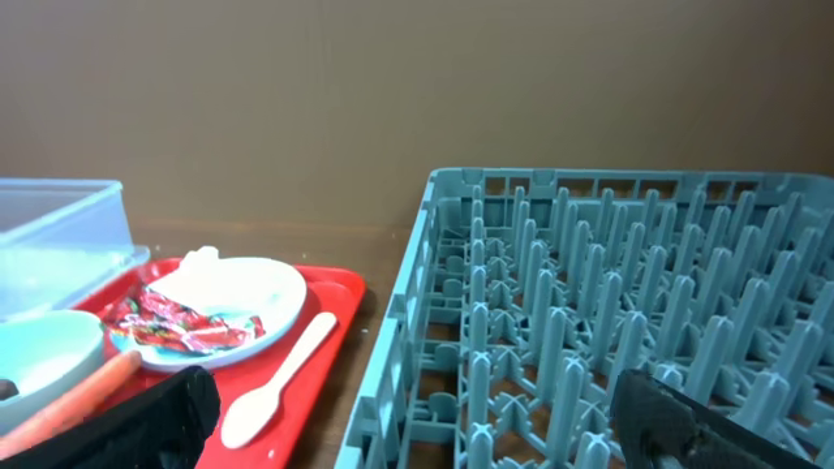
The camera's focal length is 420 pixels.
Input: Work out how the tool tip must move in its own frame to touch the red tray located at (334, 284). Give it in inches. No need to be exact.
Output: It's 4 inches left, 7 inches down and 14 inches forward in the gripper's frame.
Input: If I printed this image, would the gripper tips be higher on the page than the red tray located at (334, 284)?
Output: No.
